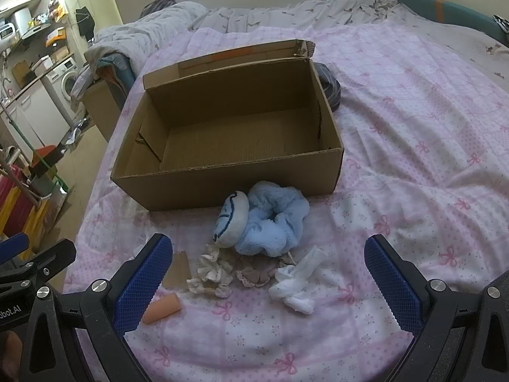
the fluffy blue plush seen at (x=278, y=209) grip opening: 58mm
nearest pick (the cardboard box seen at (x=220, y=123), the fluffy blue plush seen at (x=278, y=209)): The fluffy blue plush
